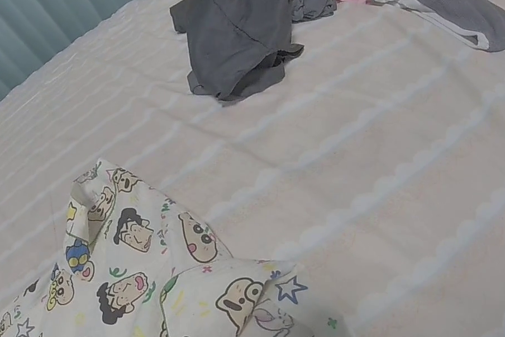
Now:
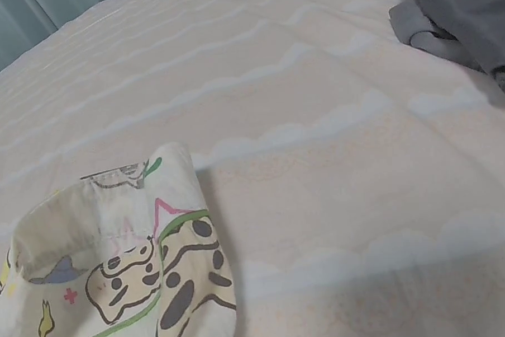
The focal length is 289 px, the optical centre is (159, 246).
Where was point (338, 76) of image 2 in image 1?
[165, 120]
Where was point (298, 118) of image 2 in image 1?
[152, 142]
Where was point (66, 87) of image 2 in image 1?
[27, 158]
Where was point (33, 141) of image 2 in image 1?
[23, 192]
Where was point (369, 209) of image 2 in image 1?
[177, 161]
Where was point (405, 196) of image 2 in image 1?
[187, 153]
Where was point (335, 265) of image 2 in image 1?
[169, 179]
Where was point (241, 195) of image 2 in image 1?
[138, 174]
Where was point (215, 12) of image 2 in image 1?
[106, 95]
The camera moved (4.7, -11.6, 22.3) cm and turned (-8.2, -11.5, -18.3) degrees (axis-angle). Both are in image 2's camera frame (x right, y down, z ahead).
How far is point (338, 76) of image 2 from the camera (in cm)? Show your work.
Match in image 1: (165, 120)
Lens distortion: too large to triangulate
Estimated depth ≈ 14.0 cm
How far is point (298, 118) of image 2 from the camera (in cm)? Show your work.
Match in image 1: (152, 142)
Lens distortion: too large to triangulate
Estimated depth ≈ 13.9 cm
